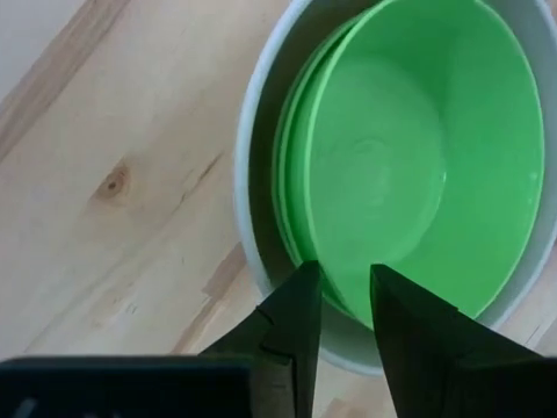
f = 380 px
which direction should the robot hand go, and how much, to face the green bowl at (416,152) straight on
=> Aligning the claw with the green bowl at (416,152) in the tool frame takes 3.7 cm to the right and 2.3 cm up.
What advance is still needed to bring the fingertips level with the green bowl at (416,152)?
=> Only counting the approach direction, the green bowl at (416,152) is forward of the fingertip plane by 7.4 cm.
Figure out the distance from the fingertips to the white bowl at (312,17).
=> Straight-line range from the fingertips to the white bowl at (312,17): 9.2 cm.
